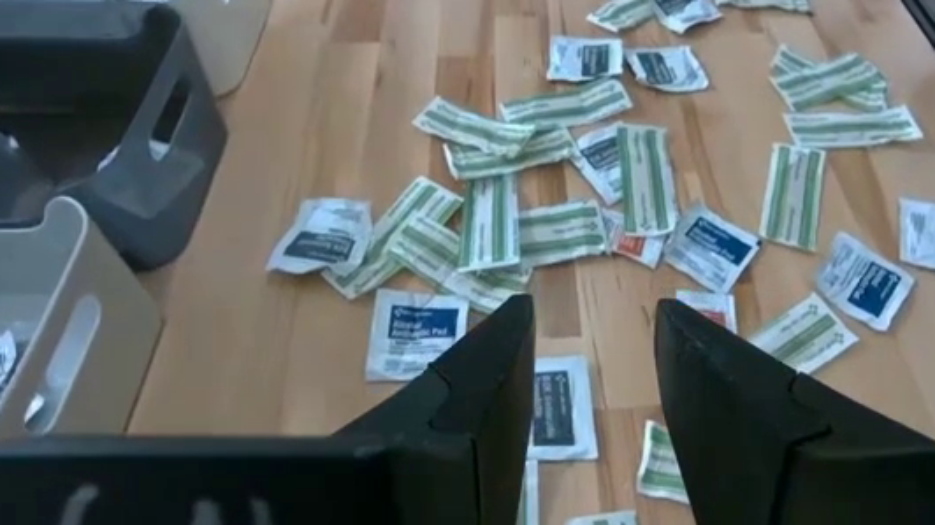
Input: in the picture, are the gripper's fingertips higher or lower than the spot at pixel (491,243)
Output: Lower.
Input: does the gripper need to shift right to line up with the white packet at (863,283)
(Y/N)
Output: Y.
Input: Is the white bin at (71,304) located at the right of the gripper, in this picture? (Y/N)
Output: N.
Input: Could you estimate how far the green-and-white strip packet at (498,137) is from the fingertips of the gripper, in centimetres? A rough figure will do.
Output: ~28 cm.
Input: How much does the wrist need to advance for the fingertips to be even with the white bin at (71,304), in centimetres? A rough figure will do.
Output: ~11 cm.
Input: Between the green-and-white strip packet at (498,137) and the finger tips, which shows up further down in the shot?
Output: The finger tips.
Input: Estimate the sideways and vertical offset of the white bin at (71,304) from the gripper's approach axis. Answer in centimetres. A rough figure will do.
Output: 20 cm to the left, then 5 cm down.
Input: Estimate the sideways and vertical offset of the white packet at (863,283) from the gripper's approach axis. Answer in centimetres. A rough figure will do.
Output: 17 cm to the right, then 9 cm down.
